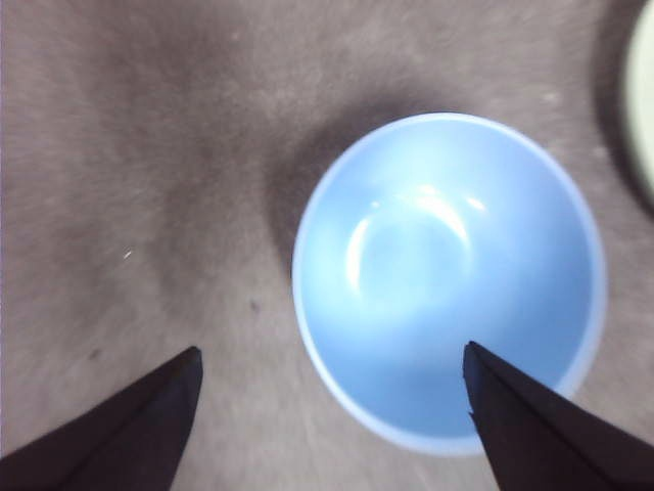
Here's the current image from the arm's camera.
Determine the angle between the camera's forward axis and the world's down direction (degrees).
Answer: 11
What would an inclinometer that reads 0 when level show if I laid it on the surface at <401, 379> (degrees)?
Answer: 55
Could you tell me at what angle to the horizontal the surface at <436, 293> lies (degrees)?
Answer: 6
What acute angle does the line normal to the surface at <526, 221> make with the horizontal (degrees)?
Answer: 39
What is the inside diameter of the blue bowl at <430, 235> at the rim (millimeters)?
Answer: 132
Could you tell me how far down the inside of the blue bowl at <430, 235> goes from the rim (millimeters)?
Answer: 48
